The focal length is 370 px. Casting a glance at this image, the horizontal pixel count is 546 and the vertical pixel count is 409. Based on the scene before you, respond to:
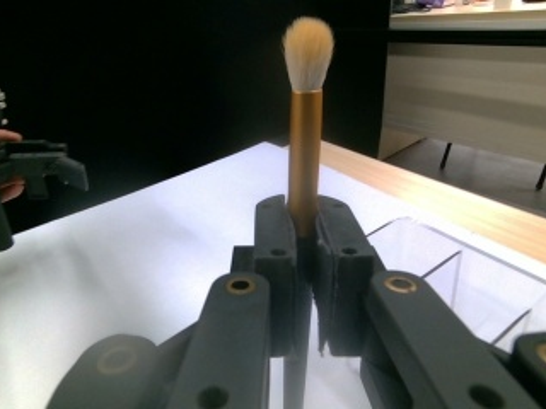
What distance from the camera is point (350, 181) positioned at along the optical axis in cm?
50.2

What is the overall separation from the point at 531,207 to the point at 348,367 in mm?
1590

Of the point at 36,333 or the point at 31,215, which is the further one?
the point at 31,215

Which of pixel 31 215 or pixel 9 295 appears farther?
pixel 31 215

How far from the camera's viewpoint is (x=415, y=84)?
5.209 feet

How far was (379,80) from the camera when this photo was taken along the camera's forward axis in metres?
1.319

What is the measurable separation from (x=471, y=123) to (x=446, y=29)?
54.0 centimetres

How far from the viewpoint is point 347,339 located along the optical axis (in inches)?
3.15

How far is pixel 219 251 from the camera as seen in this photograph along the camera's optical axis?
40.8 centimetres

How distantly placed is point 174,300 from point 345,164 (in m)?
0.360

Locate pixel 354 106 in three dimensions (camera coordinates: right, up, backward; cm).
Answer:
(29.3, 35.6, -134.7)

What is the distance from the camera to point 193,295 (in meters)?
0.352

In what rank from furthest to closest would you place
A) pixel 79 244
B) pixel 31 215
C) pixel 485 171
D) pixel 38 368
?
pixel 485 171 → pixel 31 215 → pixel 79 244 → pixel 38 368

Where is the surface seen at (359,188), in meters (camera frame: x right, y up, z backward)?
(0.111, 0.021, -0.483)

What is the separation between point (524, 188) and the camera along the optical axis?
5.329ft

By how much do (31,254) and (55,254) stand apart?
3.5 cm

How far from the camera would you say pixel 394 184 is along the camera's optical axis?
519 mm

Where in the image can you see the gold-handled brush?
(302, 128)
